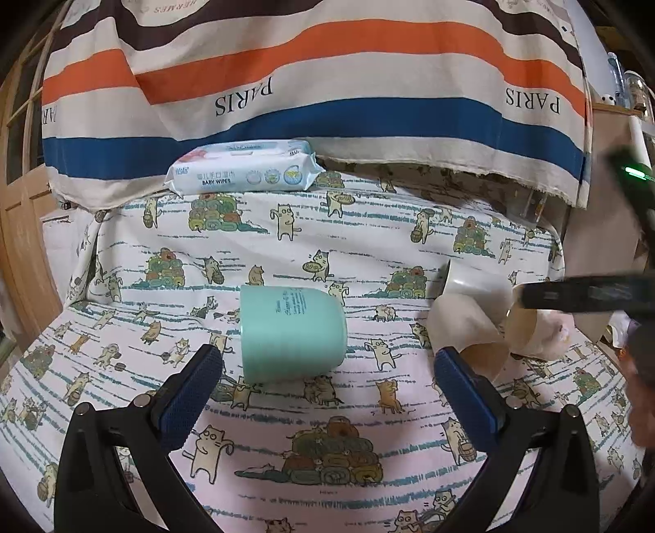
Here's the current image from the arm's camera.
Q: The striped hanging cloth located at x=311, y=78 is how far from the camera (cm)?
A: 29.3cm
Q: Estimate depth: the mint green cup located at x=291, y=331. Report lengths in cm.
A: 19.0cm
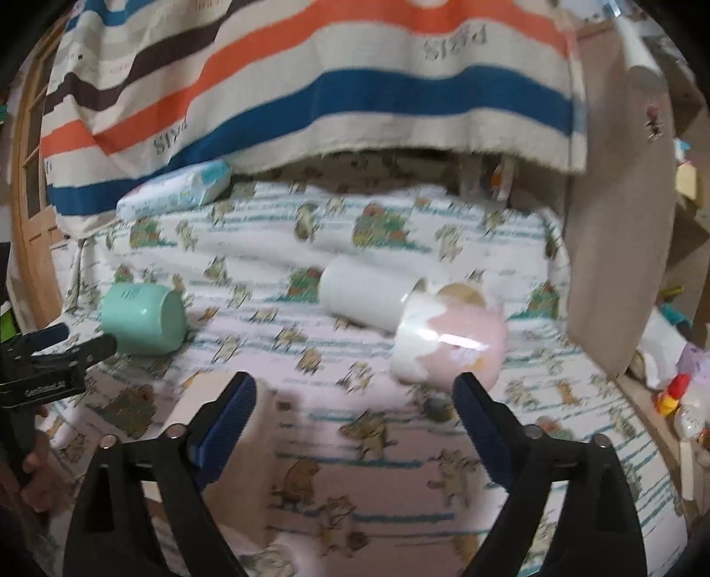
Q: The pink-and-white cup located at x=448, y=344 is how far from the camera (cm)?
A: 20.2cm
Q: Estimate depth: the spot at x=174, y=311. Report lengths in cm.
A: 27.0cm
